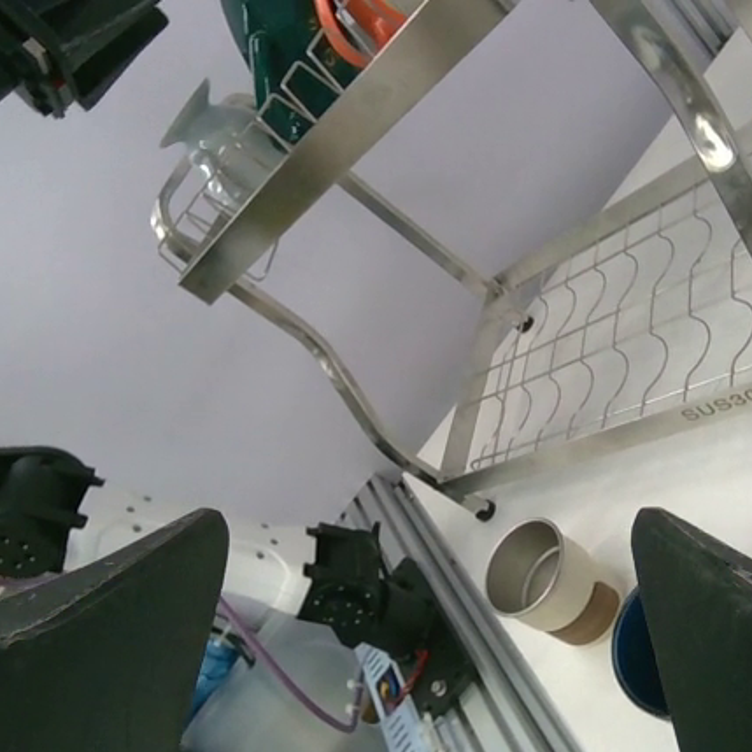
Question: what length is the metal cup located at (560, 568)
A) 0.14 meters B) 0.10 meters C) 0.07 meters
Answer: B

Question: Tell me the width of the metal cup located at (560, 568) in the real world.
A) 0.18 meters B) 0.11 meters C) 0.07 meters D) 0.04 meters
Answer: C

